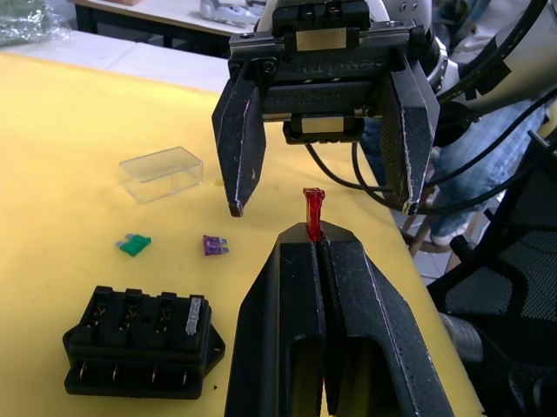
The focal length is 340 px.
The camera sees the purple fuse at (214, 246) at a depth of 251 millimeters.
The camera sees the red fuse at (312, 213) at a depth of 90 millimeters.
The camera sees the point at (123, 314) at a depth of 170 millimeters.
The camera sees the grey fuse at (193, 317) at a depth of 169 millimeters.
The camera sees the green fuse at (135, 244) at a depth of 239 millimeters.
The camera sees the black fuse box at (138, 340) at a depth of 161 millimeters.
